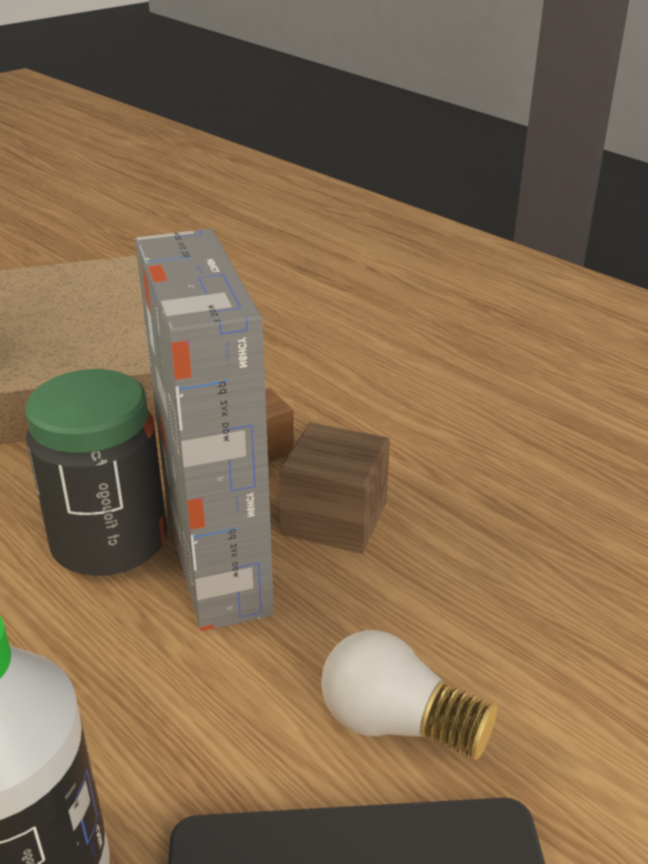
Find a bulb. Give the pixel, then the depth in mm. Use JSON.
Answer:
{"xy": [401, 695], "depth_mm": 405}

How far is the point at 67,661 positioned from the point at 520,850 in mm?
230

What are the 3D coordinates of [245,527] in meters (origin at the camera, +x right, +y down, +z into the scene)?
(-0.038, 0.046, 0.454)

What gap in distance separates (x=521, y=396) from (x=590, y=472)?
9.2 centimetres

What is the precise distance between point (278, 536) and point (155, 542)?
0.234 ft

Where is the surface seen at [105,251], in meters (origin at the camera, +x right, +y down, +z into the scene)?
(-0.202, -0.166, 0.872)

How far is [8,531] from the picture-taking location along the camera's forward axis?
21.58 inches

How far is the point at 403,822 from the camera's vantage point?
1.269ft

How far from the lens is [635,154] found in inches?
126.13

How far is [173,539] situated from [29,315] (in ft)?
0.788

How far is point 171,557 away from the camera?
0.530 meters

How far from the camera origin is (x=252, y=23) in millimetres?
4547

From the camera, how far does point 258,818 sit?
38.8cm

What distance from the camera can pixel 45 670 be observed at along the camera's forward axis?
329 millimetres

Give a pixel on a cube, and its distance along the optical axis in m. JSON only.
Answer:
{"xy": [334, 487], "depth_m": 0.511}

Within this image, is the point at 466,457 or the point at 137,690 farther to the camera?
the point at 466,457

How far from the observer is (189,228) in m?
0.918

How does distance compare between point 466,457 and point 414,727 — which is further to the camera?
point 466,457

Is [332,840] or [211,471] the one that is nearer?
[332,840]
